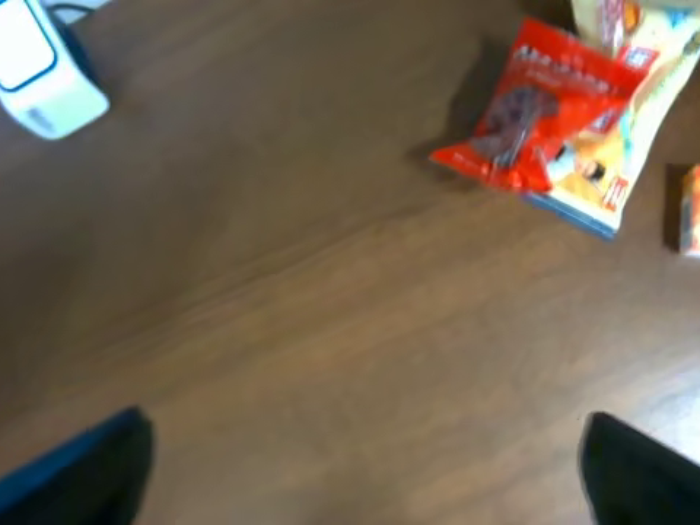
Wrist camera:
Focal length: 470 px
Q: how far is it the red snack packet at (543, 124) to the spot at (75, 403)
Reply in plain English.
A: Roughly 52.0 centimetres in a straight line.
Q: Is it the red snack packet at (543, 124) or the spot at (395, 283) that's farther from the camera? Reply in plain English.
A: The spot at (395, 283) is more distant.
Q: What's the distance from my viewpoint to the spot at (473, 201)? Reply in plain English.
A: Roughly 44.5 centimetres.
